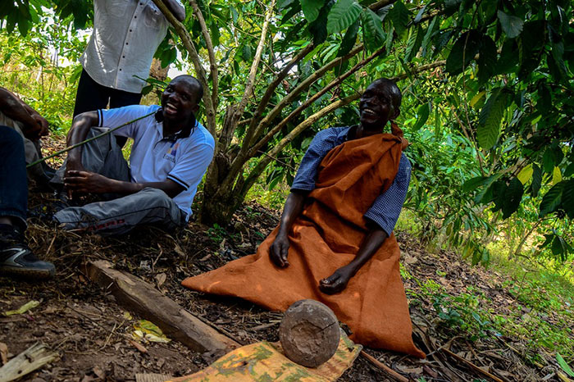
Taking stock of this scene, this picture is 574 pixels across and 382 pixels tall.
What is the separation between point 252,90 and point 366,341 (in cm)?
218

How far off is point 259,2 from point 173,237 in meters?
2.12

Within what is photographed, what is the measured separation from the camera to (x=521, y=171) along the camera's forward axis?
2.36 metres

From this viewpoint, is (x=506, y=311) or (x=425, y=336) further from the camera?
(x=506, y=311)

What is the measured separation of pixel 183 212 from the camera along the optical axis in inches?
111

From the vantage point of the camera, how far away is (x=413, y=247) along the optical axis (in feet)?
18.9

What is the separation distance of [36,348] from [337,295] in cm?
142

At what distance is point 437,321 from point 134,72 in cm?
280

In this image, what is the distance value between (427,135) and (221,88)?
2100mm

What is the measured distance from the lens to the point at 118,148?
2830 mm

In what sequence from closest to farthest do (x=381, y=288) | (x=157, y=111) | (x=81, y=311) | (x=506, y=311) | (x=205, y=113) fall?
(x=81, y=311) < (x=381, y=288) < (x=157, y=111) < (x=205, y=113) < (x=506, y=311)

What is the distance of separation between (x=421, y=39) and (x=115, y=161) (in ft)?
6.74

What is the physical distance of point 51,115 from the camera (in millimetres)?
5051

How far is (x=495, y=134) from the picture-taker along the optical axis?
1.97m

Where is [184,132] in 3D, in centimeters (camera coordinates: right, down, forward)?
(-69, -39, 278)

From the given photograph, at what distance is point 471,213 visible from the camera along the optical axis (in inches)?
131

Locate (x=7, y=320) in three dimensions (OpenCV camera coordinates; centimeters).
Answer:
(-99, 46, 148)

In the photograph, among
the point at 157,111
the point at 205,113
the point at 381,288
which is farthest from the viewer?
the point at 205,113

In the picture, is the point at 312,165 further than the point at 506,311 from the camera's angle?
No

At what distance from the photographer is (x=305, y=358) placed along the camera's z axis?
5.51ft

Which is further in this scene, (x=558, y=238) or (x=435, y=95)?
(x=435, y=95)

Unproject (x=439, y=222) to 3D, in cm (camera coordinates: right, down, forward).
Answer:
(238, 49, 649)

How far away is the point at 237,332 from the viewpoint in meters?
1.94
